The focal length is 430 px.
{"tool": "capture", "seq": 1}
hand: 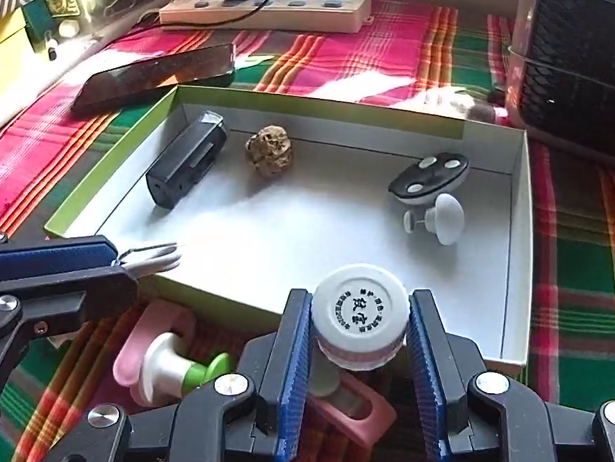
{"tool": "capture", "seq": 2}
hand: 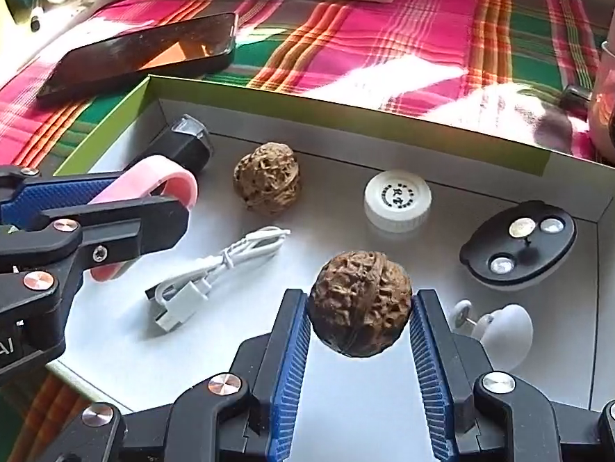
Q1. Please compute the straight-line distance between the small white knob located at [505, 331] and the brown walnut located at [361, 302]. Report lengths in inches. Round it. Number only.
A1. 2

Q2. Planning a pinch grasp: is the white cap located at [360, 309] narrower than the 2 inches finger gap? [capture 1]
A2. Yep

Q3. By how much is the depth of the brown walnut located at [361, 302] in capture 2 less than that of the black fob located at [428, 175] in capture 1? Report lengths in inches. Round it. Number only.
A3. 5

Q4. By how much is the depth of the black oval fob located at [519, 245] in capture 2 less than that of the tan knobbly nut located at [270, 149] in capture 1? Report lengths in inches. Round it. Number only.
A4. 4

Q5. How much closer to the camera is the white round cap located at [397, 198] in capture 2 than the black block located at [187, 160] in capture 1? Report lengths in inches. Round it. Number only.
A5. 3

